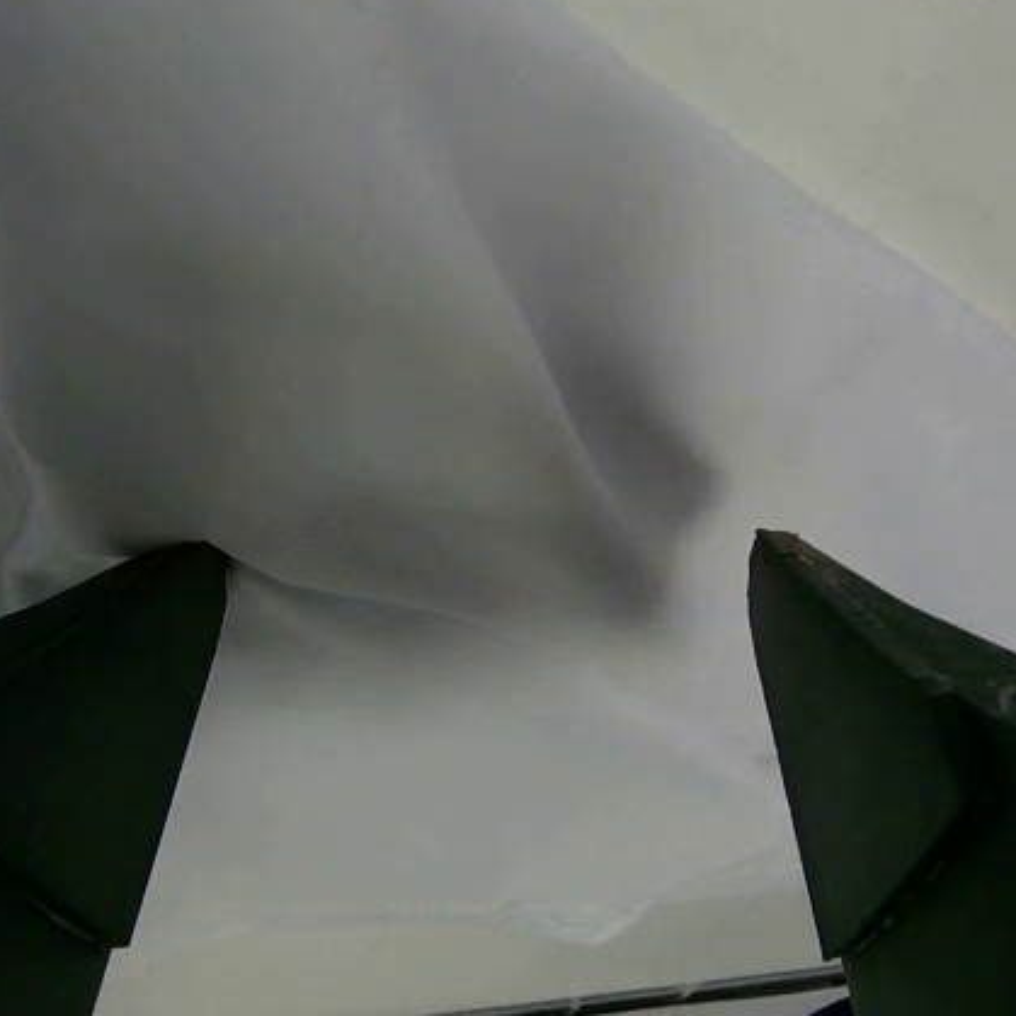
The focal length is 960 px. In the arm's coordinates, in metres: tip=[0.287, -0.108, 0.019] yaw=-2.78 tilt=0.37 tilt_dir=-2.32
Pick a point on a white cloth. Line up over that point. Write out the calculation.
White cloth: at (377, 294)
Spot straight below the gripper: (459, 504)
Gap right in the picture ≈ -0.009 m
Gap up in the picture ≈ 0.042 m
Picture right, in the arm's axes = (cos(yaw), sin(yaw)) = (cos(-2.78), sin(-2.78)) = (-0.935, -0.354)
Picture up, in the arm's axes = (-sin(yaw), cos(yaw)) = (0.354, -0.935)
Move = gap right × picture right + gap up × picture up = -0.009 × (-0.935, -0.354) + 0.042 × (0.354, -0.935) = (0.023, -0.036) m
New position = tip + move = (0.287, -0.108) + (0.023, -0.036) = (0.310, -0.144) m
Length of the move = √(0.023² + (-0.036)²) = 0.043 m
Lined up to begin with (within 0.02 m)? 0.043 ≥ 0.02, so no
